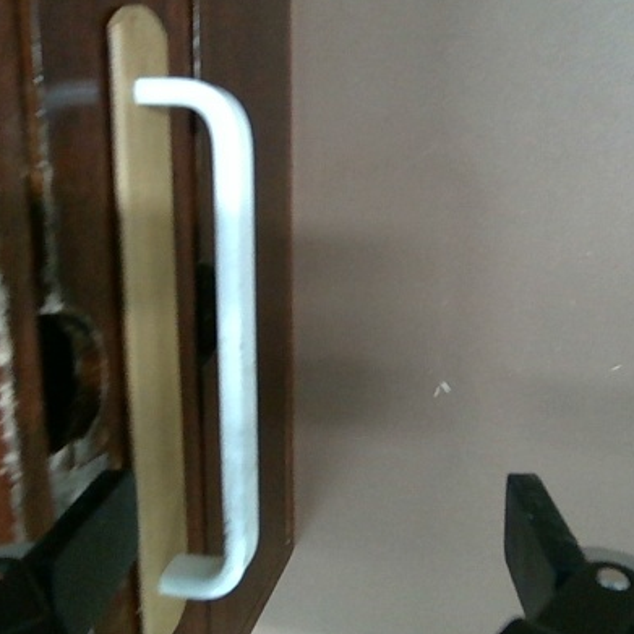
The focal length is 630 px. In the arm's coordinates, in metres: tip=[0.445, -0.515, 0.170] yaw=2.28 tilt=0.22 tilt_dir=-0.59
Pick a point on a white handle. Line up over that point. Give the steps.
White handle: at (201, 578)
Going straight down, the gripper lands at: (411, 336)
Error right in the image ≈ -0.050 m
Error up in the image ≈ -0.046 m
Image right, in the arm's axes = (cos(yaw), sin(yaw)) = (cos(2.28), sin(2.28)) = (-0.651, 0.759)
Image up, in the arm's axes = (-sin(yaw), cos(yaw)) = (-0.759, -0.651)
Move = error right · image right + error up · image up = -0.050 · (-0.651, 0.759) + (-0.046) · (-0.759, -0.651) = (0.067, -0.008) m
Goal = tip + move = (0.445, -0.515) + (0.067, -0.008) = (0.512, -0.523) m
Distance to move = √(0.067² + (-0.008)²) = 0.067 m
Lined up already (within 0.02 m)? 0.067 ≥ 0.02, so no
